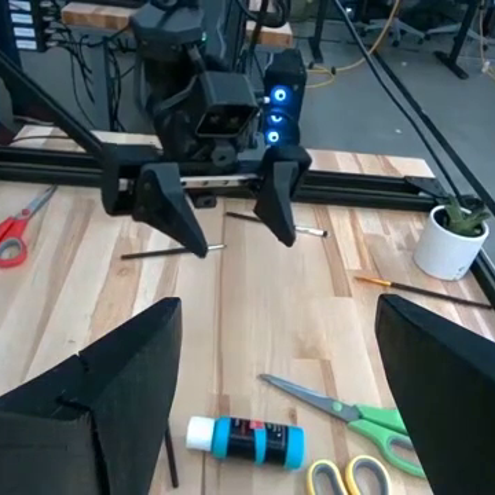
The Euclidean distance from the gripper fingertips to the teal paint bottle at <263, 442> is 296 mm.
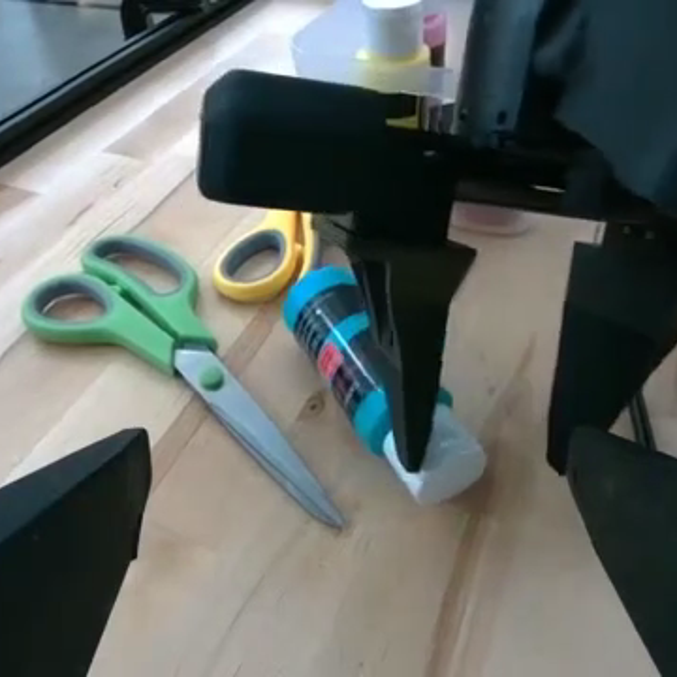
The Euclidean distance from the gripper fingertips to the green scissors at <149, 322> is 184 mm.
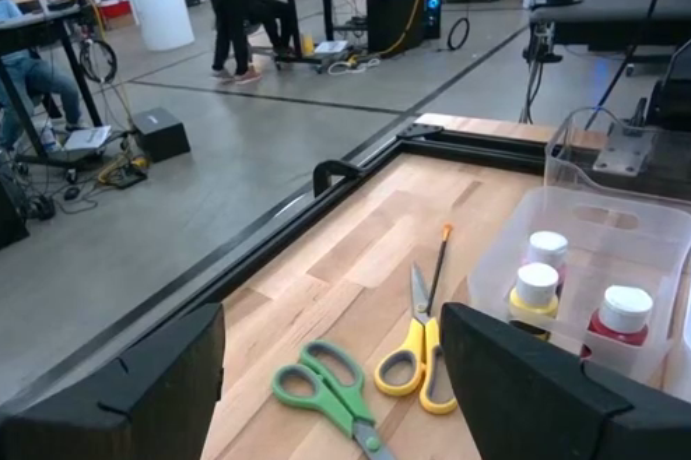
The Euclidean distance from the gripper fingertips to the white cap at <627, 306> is 283 mm.
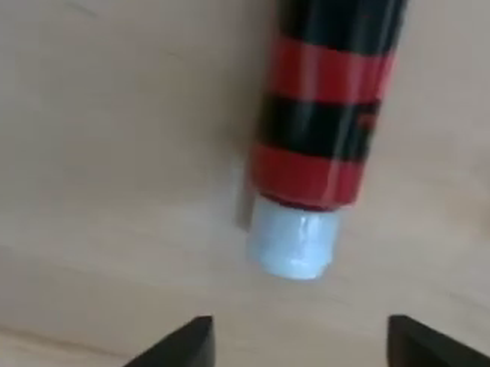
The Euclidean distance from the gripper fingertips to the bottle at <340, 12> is 79 mm.
